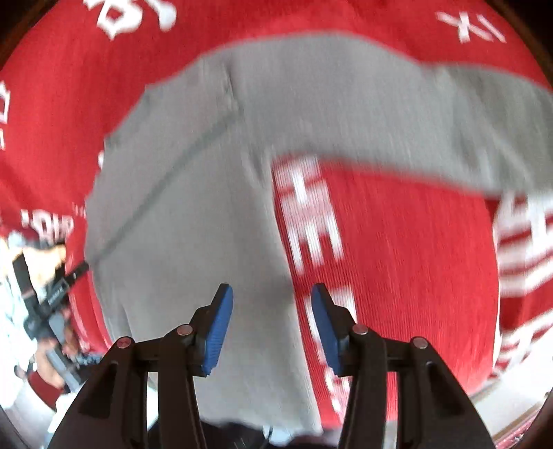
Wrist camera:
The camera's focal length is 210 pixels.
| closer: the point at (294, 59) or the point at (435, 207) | point at (435, 207) |
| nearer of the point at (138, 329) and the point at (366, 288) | point at (366, 288) |
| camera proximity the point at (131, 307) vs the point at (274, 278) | point at (274, 278) |
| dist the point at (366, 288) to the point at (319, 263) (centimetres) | 3.8 |
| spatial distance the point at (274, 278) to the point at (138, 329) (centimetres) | 23.6 |
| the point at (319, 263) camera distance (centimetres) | 15.0 |
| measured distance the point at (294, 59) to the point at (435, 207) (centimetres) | 17.8 |
